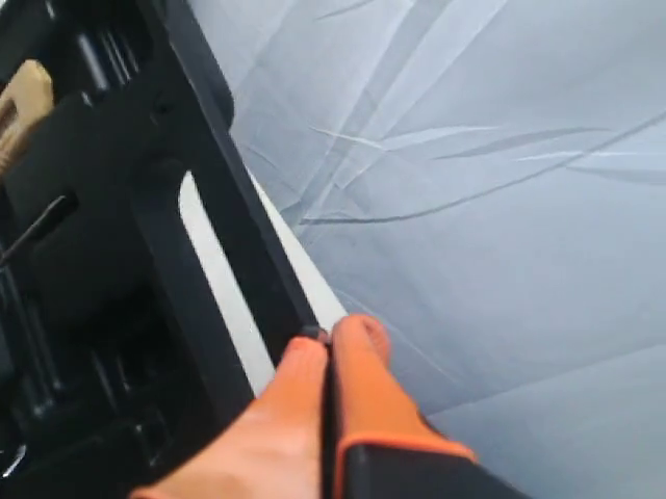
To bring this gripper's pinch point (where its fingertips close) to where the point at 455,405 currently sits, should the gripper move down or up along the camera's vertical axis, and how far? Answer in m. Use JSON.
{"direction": "down", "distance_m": 0.104}

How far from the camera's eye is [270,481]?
61 millimetres

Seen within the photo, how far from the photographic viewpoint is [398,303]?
0.41m

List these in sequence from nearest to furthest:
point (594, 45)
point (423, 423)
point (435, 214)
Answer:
point (423, 423) < point (594, 45) < point (435, 214)

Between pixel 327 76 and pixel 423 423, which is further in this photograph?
pixel 327 76

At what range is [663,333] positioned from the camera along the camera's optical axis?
35.1cm

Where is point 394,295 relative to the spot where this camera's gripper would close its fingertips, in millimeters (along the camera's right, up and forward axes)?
(52, -23, 295)

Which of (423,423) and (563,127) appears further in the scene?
(563,127)

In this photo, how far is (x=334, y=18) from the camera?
42.5 cm

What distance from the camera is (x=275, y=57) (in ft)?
1.47

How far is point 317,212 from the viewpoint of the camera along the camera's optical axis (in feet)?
1.36

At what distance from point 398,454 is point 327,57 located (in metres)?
0.41

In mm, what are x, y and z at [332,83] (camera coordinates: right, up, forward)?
(1, 126, 446)

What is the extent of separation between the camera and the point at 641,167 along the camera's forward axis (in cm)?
32.3

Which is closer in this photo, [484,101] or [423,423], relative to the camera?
[423,423]

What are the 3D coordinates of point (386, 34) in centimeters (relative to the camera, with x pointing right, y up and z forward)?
(4.3, 15.1, 40.2)

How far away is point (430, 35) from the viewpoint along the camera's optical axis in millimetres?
380

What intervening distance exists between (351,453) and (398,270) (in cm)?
36.2

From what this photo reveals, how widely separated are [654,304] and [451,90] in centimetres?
20.3

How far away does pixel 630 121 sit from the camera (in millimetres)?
317

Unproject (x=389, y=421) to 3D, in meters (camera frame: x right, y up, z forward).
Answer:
(0.009, -0.029, 0.078)

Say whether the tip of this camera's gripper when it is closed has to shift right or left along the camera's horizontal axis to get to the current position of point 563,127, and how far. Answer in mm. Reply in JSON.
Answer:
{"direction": "right", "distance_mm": 155}

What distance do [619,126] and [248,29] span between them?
0.30m

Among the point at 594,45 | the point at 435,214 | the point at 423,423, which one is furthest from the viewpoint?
the point at 435,214

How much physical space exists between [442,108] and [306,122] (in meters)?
0.12

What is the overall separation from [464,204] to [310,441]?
0.36 meters

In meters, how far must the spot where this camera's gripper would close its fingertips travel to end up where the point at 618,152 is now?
0.29
